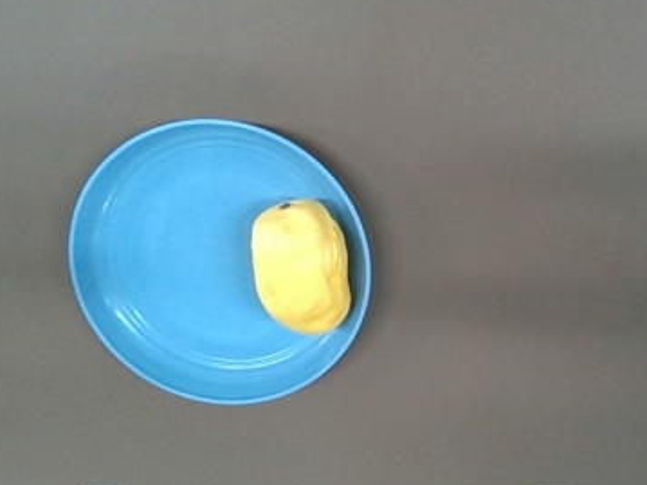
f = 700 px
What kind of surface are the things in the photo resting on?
A plain greyish-brown surface
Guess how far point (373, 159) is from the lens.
44.9 cm
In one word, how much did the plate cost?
Unknown
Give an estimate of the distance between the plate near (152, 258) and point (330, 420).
17.1 cm
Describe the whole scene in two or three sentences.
A round blue plate sits on a plain greyish-brown surface, seen from above. A yellow, lumpy, rounded object with a small dark spot at one end rests on the right side of the plate. The rest of the surface is empty.
